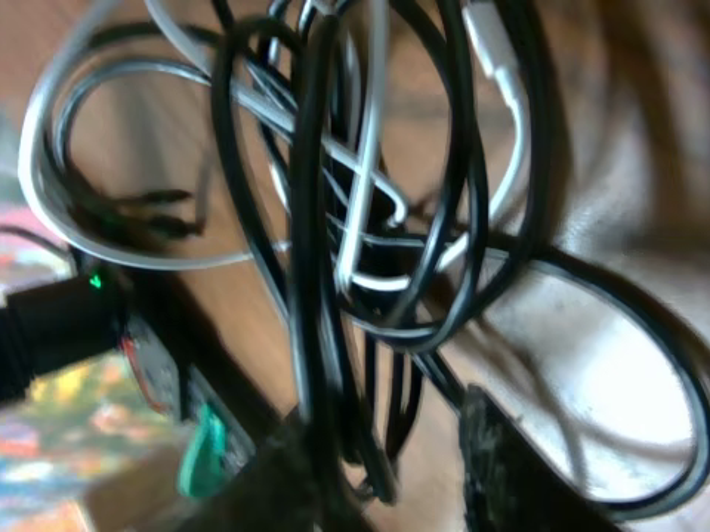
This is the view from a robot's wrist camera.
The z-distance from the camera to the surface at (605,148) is 10 cm.
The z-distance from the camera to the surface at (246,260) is 25 cm.
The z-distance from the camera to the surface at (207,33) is 21 cm.
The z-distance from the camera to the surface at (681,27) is 9 cm.
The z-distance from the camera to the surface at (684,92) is 9 cm.
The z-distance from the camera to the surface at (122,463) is 140 cm.
